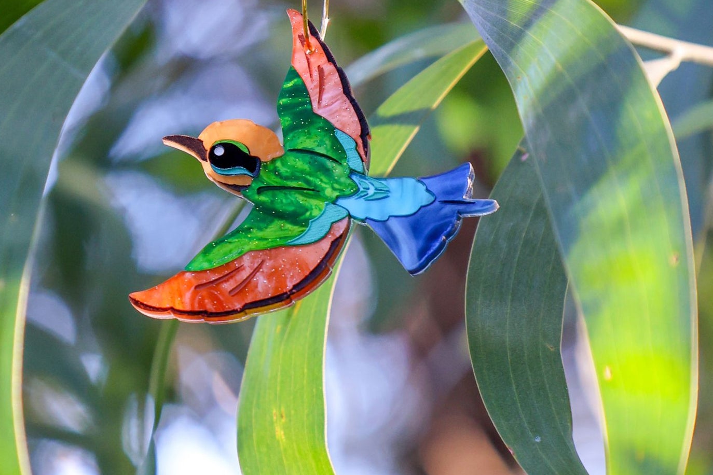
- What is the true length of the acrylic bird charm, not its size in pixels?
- Roughly 5.6 centimeters.
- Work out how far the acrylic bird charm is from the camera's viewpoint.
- Roughly 21.2 centimeters.
